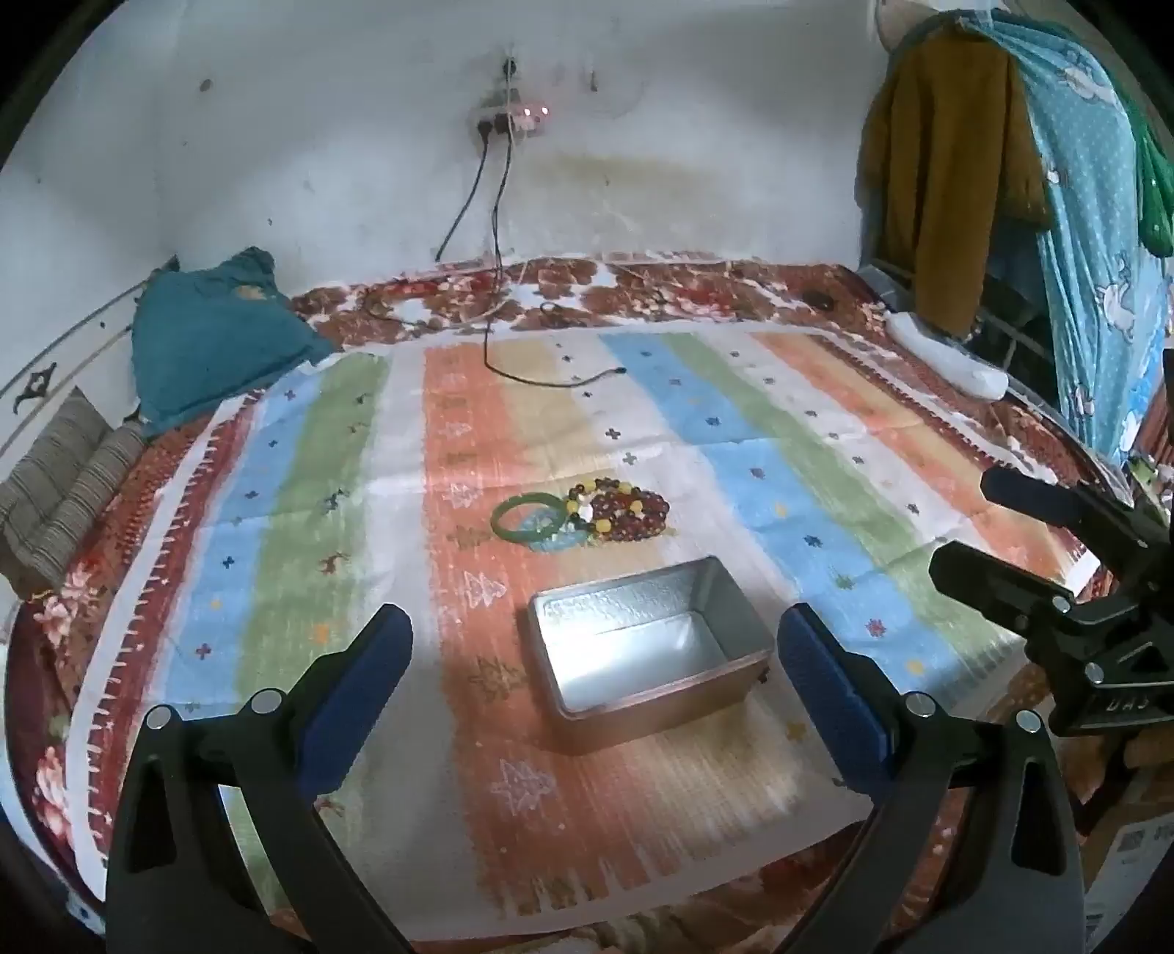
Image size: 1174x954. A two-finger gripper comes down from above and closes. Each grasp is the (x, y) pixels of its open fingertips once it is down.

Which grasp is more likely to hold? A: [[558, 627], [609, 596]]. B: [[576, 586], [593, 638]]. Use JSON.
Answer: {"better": "B", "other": "too_narrow"}

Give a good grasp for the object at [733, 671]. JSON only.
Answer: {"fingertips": [[673, 679], [702, 723]]}

